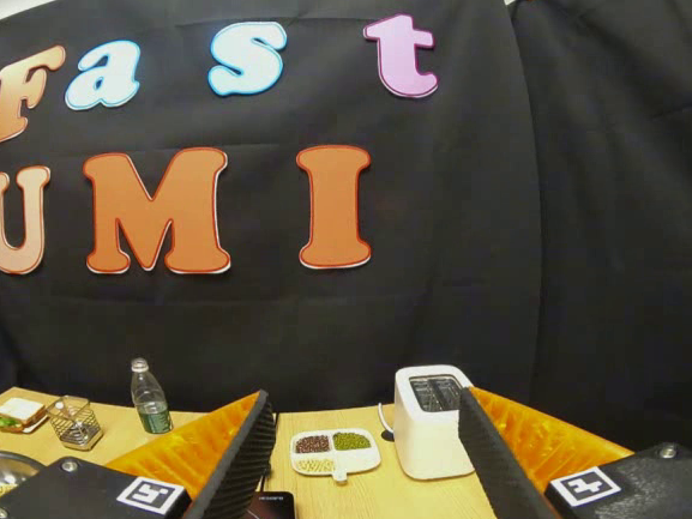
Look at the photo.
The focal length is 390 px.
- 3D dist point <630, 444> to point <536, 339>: 18.9 inches.
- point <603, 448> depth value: 3.1 inches.
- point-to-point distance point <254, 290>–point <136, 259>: 12.0 inches.
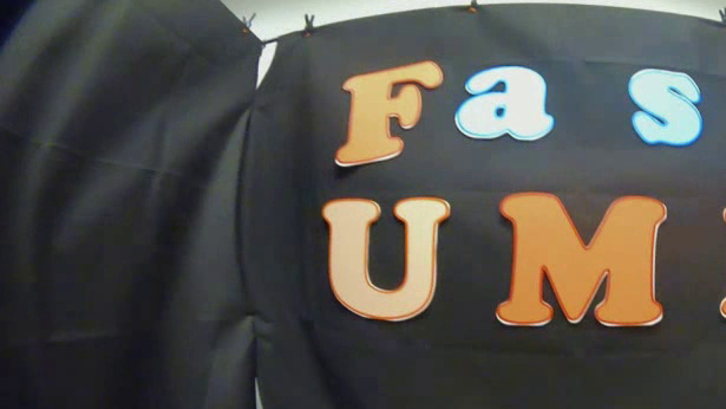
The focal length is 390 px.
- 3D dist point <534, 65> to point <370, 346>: 35.6 inches.
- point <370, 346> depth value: 33.8 inches.
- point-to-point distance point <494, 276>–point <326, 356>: 19.3 inches.
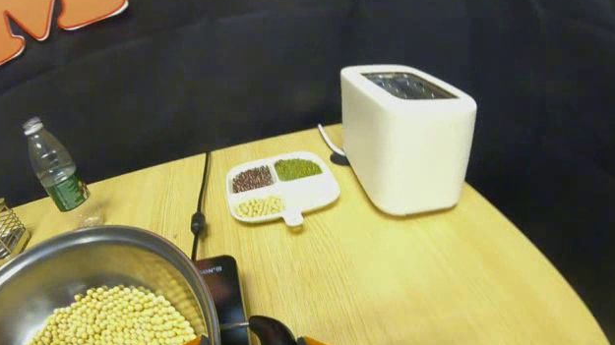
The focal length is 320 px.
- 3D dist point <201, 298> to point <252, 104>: 23.6 inches.
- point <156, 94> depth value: 23.8 inches.
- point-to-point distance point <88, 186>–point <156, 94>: 11.9 inches.
